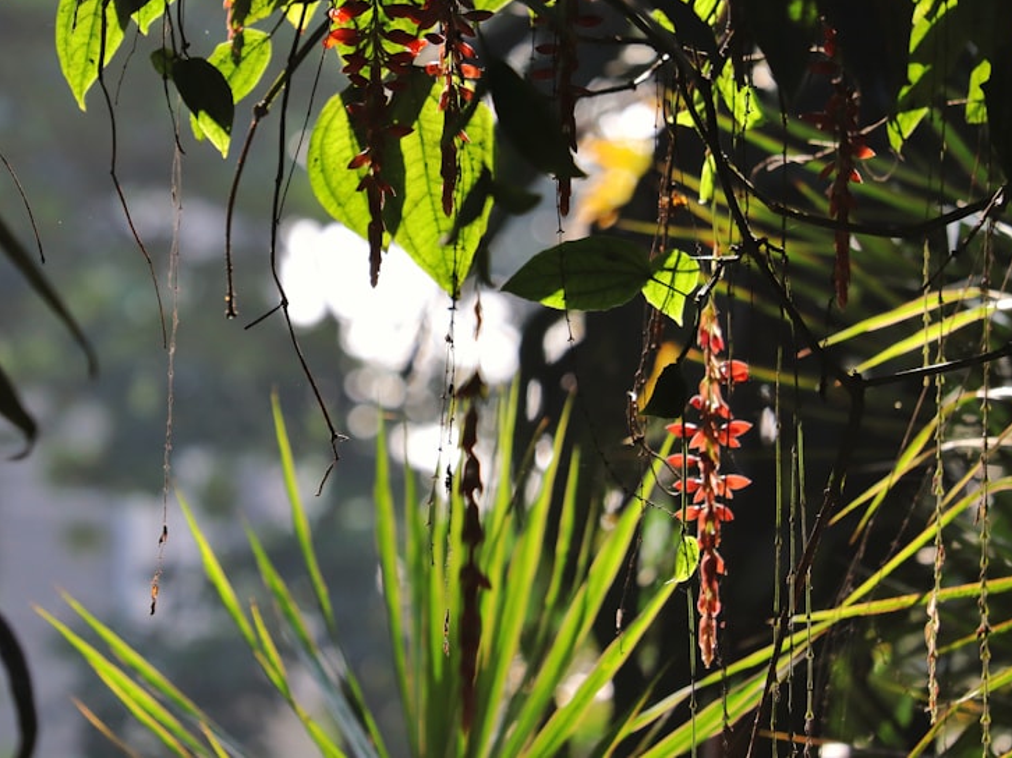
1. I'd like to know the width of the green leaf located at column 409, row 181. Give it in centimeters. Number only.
11.6
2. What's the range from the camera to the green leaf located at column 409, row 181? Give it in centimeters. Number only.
132.3
